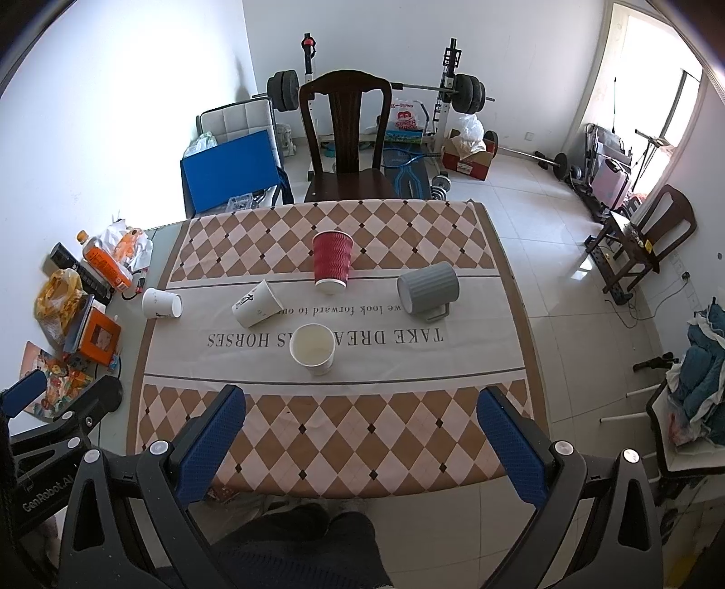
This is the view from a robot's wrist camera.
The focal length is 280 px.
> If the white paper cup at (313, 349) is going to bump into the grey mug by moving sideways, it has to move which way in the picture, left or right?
right
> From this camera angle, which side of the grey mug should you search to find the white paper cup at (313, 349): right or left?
left
